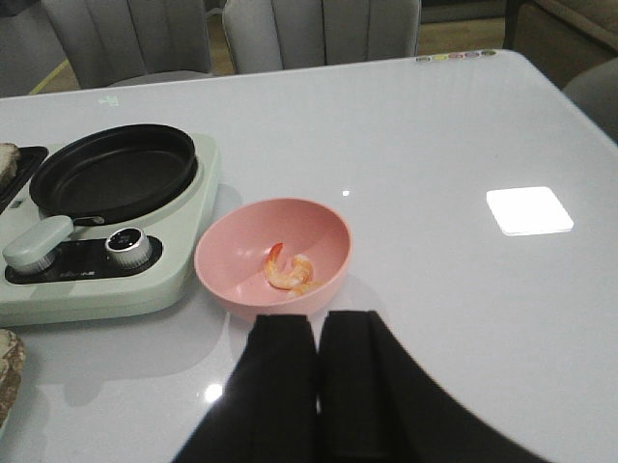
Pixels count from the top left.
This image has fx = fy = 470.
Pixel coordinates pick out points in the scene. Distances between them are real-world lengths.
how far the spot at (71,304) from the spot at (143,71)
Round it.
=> 1.50 m.
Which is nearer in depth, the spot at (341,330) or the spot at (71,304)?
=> The spot at (341,330).
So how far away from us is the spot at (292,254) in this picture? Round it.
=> 0.45 m.
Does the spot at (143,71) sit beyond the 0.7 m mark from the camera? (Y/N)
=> Y.
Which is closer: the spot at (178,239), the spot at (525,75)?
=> The spot at (178,239).
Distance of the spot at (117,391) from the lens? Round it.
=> 0.37 m.
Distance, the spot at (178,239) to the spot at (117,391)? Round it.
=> 0.13 m.
